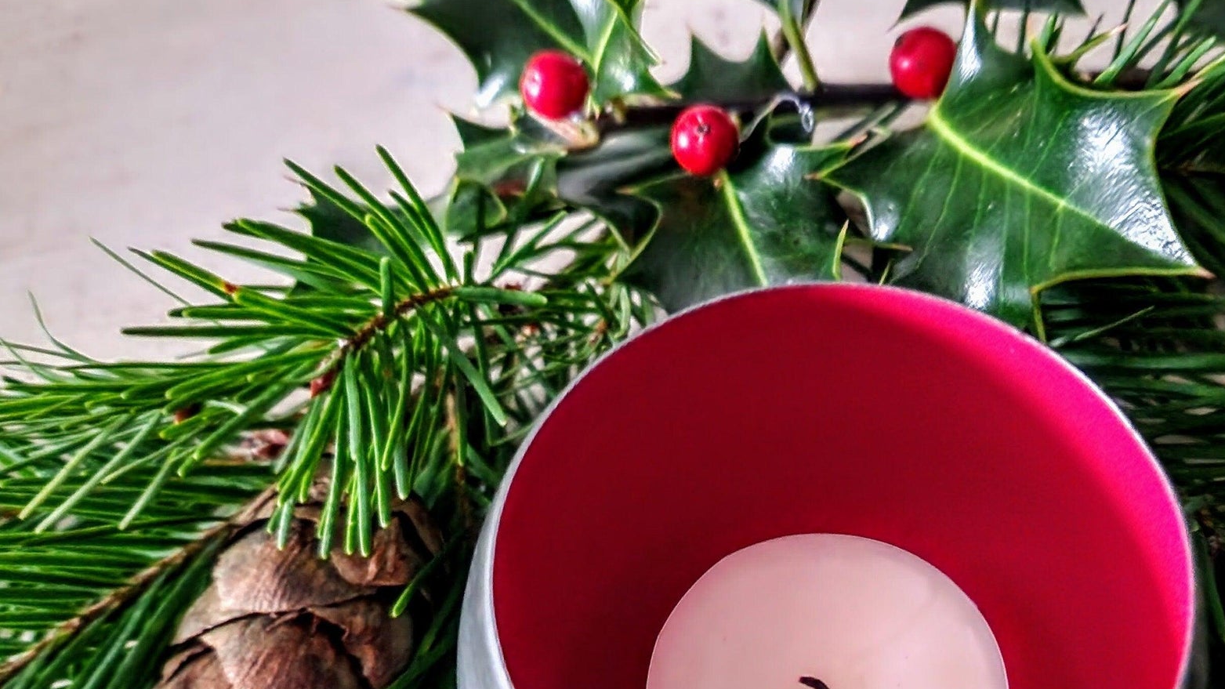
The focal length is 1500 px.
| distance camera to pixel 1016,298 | 15.2 cm |
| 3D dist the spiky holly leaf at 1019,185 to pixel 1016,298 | 1.2 cm |
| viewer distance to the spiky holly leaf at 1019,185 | 15.2 cm |
